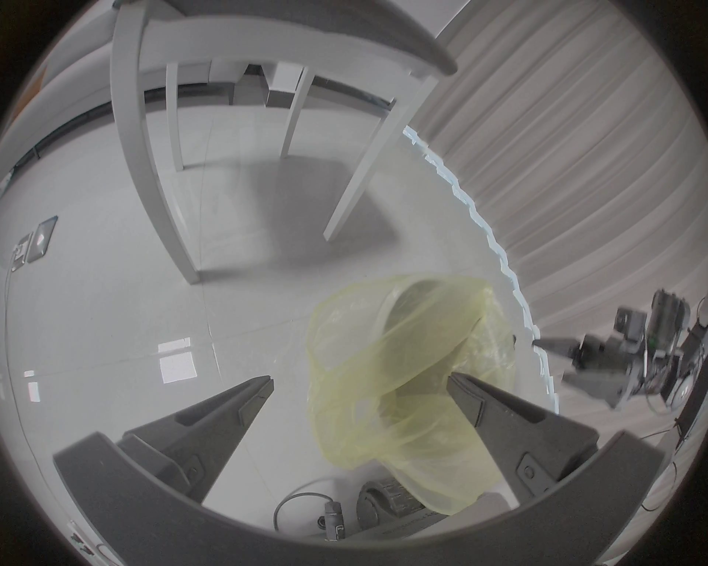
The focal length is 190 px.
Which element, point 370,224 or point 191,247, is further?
point 370,224

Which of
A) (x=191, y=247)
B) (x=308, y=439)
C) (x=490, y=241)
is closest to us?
(x=308, y=439)

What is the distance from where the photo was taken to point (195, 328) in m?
0.282

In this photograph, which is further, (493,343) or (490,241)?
(490,241)

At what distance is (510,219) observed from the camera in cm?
101.6

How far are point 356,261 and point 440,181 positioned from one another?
1.056 metres

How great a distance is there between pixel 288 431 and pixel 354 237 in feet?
1.604

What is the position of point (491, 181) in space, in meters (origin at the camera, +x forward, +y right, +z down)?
(1.046, 0.937, -0.709)

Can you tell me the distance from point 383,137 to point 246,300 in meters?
0.385

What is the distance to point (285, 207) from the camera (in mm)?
475

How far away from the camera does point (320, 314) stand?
15.63 inches

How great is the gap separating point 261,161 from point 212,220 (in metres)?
0.282

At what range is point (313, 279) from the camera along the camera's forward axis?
430 millimetres

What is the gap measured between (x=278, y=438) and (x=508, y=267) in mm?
1435

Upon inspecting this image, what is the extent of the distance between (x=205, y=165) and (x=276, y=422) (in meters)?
0.679

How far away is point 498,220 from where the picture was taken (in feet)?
3.589

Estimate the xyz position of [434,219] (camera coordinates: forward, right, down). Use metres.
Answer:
(0.819, 0.362, -0.299)

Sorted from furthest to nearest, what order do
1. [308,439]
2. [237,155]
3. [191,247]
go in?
[237,155] > [191,247] > [308,439]

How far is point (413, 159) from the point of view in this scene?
1098mm

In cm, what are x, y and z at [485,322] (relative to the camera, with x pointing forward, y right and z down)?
(26.1, 20.4, 5.9)

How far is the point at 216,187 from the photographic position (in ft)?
1.327

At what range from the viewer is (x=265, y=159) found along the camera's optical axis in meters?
0.518

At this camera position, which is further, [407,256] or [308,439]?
[407,256]
